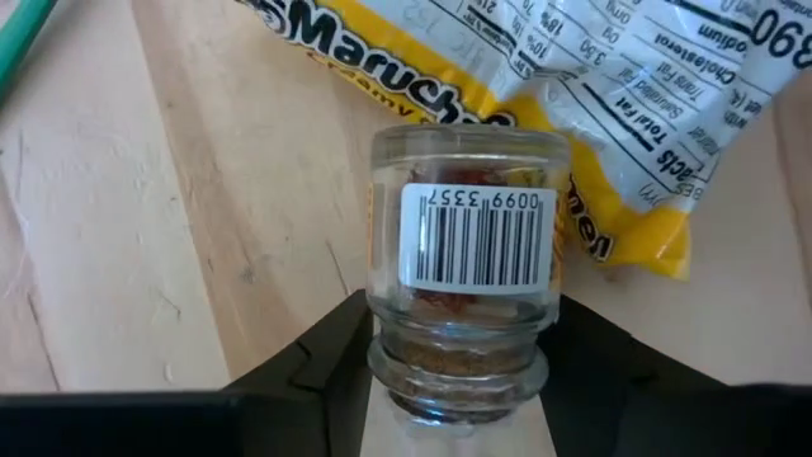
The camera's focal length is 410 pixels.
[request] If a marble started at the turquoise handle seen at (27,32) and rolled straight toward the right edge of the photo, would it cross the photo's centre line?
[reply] yes
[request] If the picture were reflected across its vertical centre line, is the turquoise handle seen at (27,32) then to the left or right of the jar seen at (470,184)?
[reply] right
